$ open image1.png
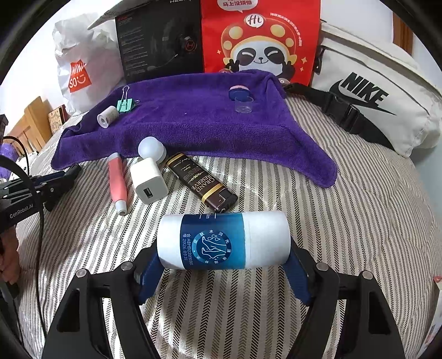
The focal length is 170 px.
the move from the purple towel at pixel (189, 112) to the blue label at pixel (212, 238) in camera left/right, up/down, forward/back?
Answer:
4.5 centimetres to the right; 13.8 centimetres down; 14.5 centimetres back
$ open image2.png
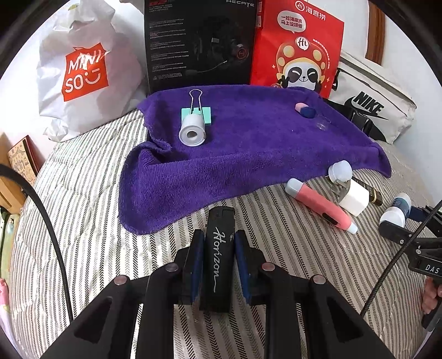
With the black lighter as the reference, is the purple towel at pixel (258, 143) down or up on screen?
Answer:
Up
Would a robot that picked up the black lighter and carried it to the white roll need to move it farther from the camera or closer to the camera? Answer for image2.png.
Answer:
Farther
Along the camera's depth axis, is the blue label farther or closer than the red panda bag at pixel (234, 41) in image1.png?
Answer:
Closer
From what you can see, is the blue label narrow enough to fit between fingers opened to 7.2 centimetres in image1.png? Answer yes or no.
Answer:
Yes
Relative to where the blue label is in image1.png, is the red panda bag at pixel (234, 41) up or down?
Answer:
Up
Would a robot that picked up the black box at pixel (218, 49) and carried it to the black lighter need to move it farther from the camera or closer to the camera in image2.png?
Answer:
Closer
